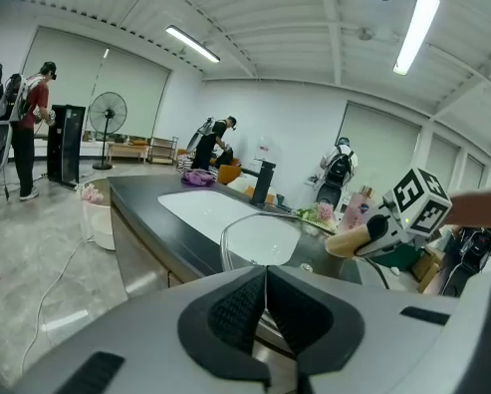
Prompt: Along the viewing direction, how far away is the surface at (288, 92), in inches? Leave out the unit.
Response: 110.0

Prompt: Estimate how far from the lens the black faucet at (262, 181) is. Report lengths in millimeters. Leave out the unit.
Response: 604

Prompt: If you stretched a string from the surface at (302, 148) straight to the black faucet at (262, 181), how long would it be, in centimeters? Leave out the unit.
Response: 267.4

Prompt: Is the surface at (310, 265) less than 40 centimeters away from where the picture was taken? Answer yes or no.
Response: yes

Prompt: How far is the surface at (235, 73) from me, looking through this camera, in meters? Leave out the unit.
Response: 3.250

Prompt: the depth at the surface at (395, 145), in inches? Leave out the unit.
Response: 78.4

